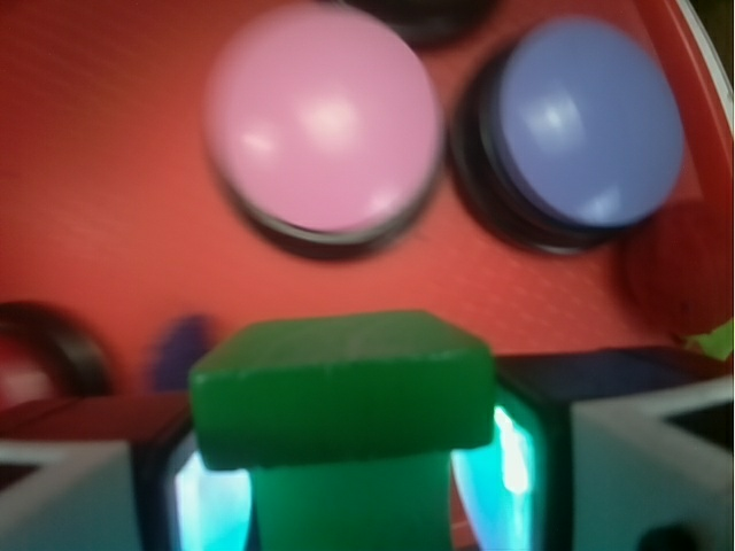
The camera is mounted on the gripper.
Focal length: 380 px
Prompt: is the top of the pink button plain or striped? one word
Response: Plain

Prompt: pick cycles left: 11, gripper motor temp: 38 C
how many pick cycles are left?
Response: 11 pick cycles

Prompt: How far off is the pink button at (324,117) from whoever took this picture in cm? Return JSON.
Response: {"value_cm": 11.5}

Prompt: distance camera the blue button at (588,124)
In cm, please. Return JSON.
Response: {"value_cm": 11.8}

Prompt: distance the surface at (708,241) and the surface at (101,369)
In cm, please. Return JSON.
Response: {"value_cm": 23.0}

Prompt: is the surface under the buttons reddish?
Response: Yes, it's red.

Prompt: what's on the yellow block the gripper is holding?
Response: The block is green, not yellow.

